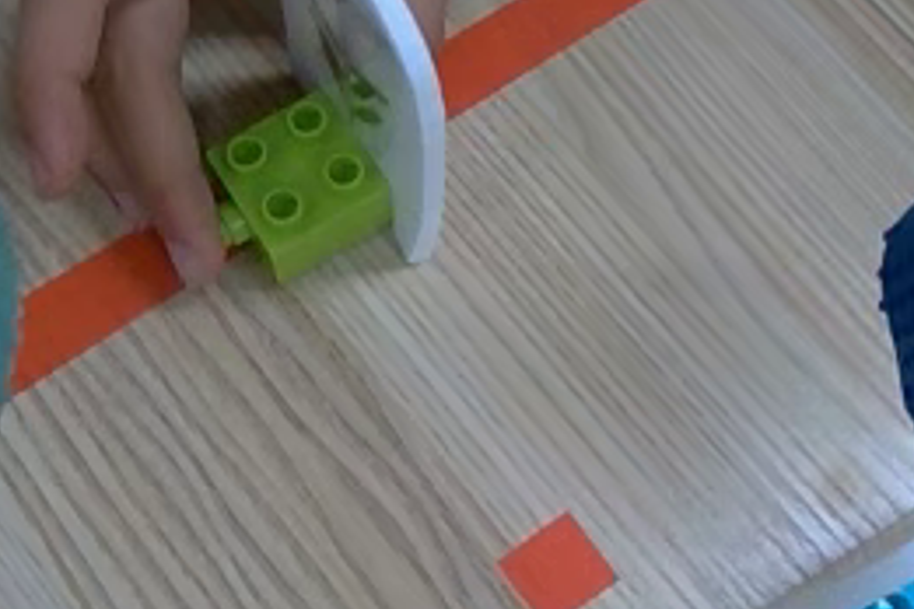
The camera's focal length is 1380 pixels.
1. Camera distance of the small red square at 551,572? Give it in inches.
12.1
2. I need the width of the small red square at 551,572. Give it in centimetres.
2.0
